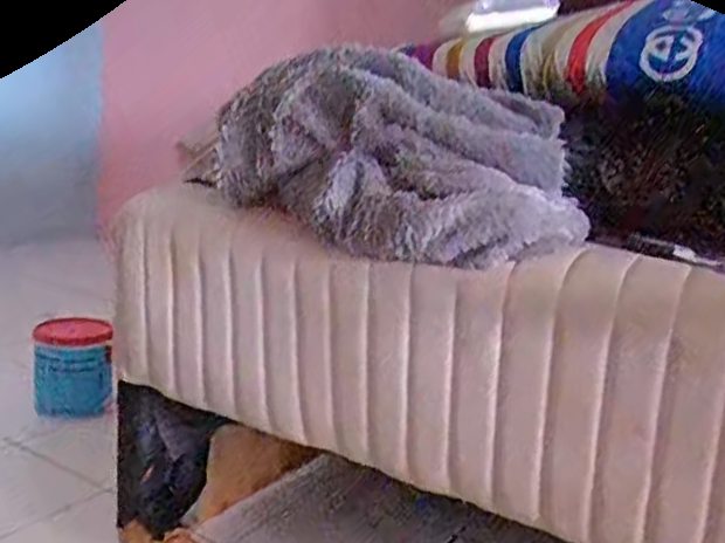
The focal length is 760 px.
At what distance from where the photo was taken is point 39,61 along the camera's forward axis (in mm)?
1996

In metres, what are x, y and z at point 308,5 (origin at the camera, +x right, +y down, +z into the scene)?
(-0.111, -0.545, 1.550)

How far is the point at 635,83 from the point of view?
0.94 metres

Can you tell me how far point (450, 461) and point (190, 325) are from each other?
41.0 cm

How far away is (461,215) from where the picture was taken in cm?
76.9

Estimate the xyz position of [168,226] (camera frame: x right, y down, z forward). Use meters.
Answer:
(-0.261, -0.061, 1.019)

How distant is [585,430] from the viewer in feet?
2.47

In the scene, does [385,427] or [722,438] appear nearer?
[722,438]

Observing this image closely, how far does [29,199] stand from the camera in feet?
6.58

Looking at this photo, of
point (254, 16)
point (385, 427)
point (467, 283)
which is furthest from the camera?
point (254, 16)

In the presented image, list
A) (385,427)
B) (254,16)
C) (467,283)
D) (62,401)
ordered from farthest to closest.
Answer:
1. (62,401)
2. (254,16)
3. (385,427)
4. (467,283)

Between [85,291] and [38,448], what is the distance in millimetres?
432

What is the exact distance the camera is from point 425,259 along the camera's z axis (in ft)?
2.59

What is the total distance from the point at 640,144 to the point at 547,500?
48.9 cm

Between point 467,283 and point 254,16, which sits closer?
point 467,283

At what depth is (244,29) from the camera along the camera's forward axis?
5.309 ft

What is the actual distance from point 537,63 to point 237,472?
2.854ft

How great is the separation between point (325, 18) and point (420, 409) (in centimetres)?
98.5

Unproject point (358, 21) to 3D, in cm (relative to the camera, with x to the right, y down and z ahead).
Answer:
(-0.8, -50.0, 151.7)

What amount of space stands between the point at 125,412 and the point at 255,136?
53.7cm

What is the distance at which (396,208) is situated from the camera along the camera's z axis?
30.95 inches

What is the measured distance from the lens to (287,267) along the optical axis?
0.92 m

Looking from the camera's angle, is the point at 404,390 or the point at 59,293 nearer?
the point at 404,390
